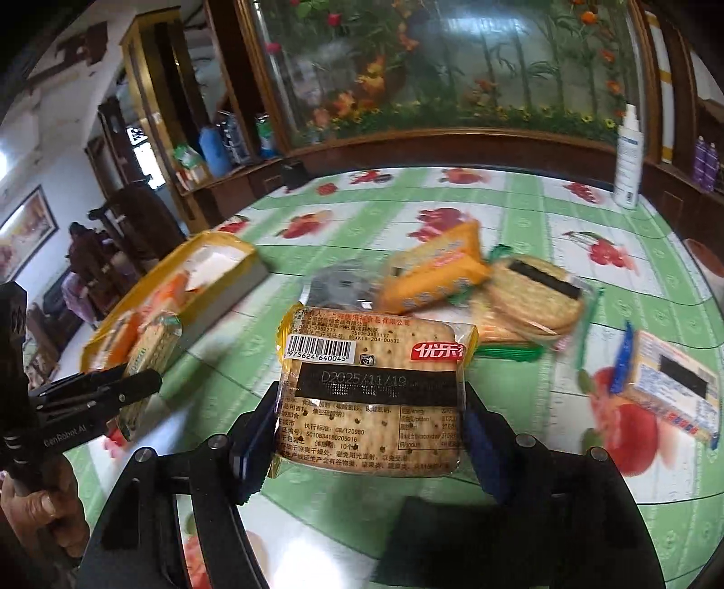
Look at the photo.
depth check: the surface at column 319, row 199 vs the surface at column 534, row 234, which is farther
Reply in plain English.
The surface at column 319, row 199 is the more distant one.
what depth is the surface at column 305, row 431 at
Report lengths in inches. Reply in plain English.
Roughly 3.4 inches.
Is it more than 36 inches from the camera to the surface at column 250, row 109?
yep
